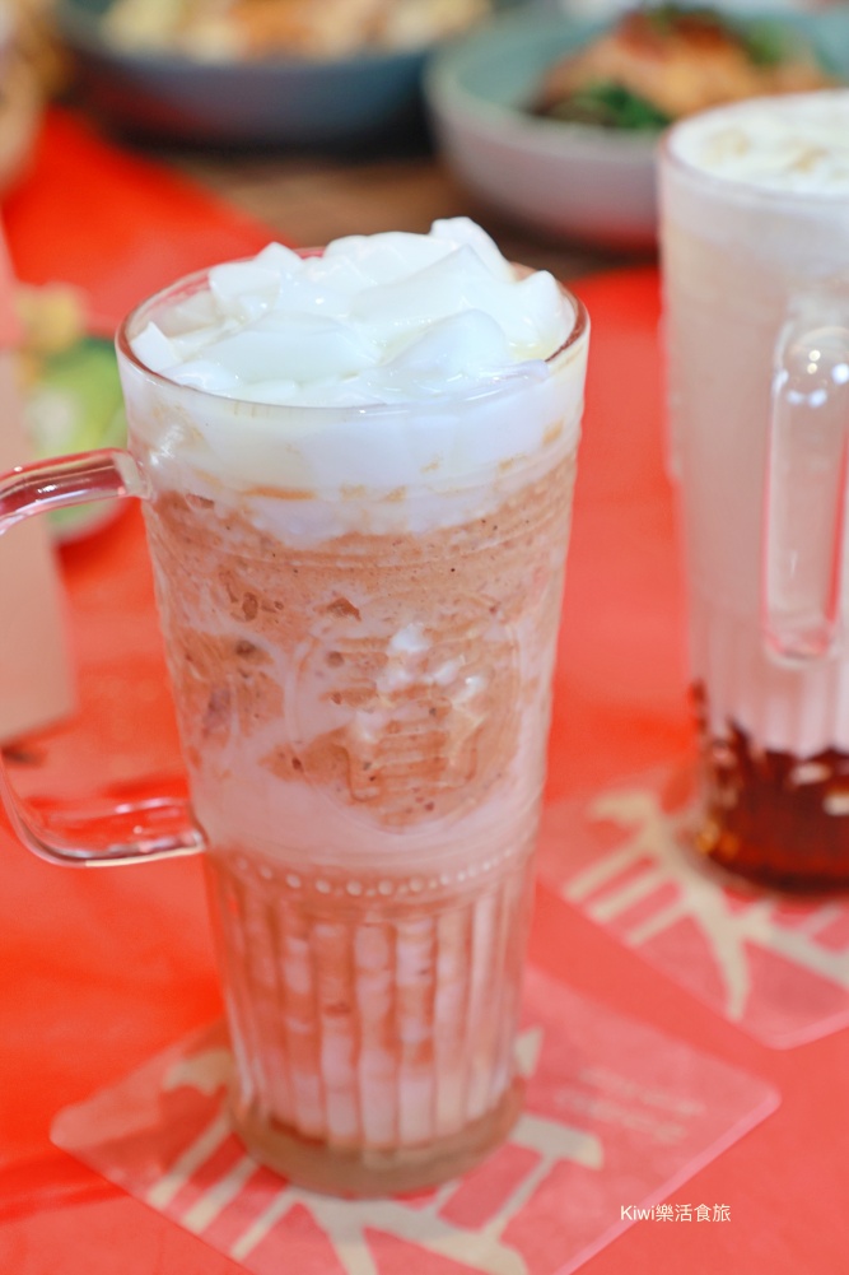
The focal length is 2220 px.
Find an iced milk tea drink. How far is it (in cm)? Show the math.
Pixel: (364, 671)
Edge pixels: (357, 242), (372, 1191)
Span in pixels = sqrt((372 - 357)**2 + (1191 - 242)**2) = 949 px
True span ~ 16.5 cm
Distance from the camera = focal length * true span / span in pixels = 2220 * 16.5 / 949 = 38.6 cm
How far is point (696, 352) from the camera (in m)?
0.47
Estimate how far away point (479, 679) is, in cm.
38.8
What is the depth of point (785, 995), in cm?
47.0
